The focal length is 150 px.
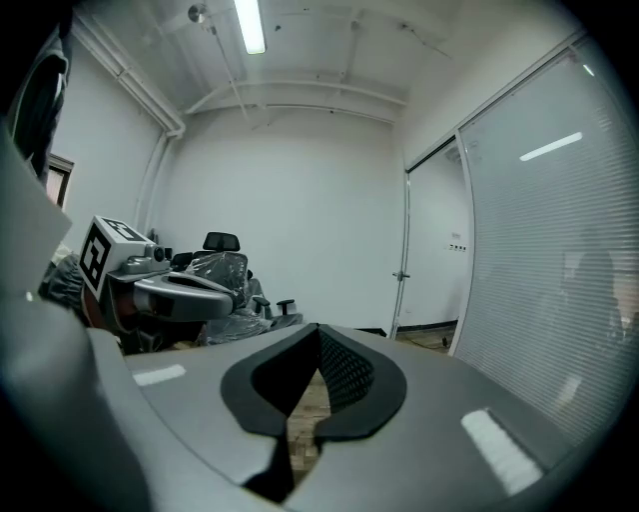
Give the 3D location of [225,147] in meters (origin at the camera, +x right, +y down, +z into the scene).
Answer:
(-1.458, -1.617, 1.789)

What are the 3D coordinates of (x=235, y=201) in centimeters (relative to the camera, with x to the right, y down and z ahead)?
(-115.0, -69.9, 181.0)

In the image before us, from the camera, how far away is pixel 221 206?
1.79 m

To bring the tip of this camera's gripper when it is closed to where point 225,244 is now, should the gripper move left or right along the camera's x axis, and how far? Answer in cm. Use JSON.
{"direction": "left", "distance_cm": 90.1}

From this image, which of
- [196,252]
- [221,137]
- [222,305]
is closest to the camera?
[222,305]

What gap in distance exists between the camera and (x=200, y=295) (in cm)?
11.4

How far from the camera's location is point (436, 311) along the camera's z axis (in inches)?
78.97

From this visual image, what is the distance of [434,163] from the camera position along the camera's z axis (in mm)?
1859

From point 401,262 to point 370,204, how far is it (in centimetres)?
86.1

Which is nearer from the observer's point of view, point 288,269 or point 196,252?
point 196,252

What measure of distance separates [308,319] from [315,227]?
1.19 meters

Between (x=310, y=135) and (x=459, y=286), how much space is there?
346.3cm

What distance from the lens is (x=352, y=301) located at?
6.230 ft

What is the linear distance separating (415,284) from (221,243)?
2.47 metres

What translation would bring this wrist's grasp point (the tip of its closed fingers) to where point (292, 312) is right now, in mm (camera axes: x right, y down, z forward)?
(-363, 709, 1747)

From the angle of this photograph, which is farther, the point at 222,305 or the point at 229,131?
the point at 229,131

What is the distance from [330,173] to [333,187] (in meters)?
0.21

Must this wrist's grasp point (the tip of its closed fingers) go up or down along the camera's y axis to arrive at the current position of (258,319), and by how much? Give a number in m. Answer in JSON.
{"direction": "down", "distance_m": 0.511}

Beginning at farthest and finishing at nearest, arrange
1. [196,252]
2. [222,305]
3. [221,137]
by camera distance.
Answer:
1. [221,137]
2. [196,252]
3. [222,305]

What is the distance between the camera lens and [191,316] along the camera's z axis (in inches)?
4.19

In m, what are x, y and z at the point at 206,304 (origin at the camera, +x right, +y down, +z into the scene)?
(-0.106, 0.047, 0.116)

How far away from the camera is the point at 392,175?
6.415ft

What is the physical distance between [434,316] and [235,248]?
116.98 inches

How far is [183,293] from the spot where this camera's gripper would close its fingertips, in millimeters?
118

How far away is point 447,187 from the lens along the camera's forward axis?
6.358 feet

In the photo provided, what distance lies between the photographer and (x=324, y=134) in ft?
6.23
